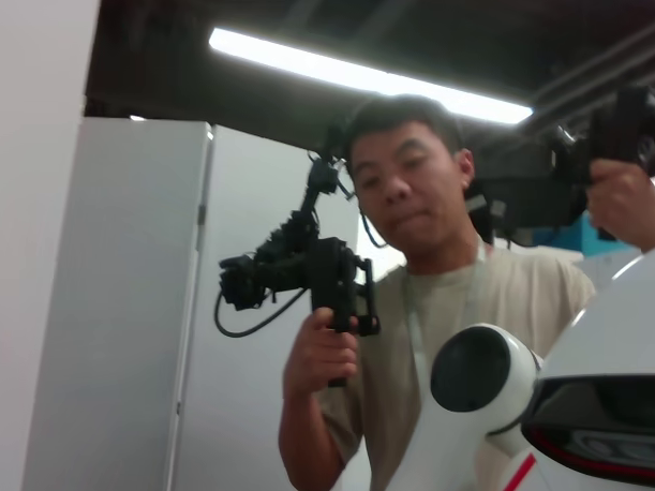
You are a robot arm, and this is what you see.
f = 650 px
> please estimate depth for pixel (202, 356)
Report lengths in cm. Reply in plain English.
From the look of it, pixel (202, 356) is 130 centimetres from the camera.
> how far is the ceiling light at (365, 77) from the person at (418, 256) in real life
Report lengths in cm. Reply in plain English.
The person at (418, 256) and the ceiling light at (365, 77) are 336 centimetres apart.
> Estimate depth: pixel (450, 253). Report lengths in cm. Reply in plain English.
In this image, the depth of pixel (450, 253) is roughly 92 centimetres.
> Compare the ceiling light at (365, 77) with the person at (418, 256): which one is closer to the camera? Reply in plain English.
In this photo, of the ceiling light at (365, 77) and the person at (418, 256), the one closer to the camera is the person.
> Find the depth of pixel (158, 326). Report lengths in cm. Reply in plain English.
Pixel (158, 326) lies at roughly 130 centimetres from the camera.
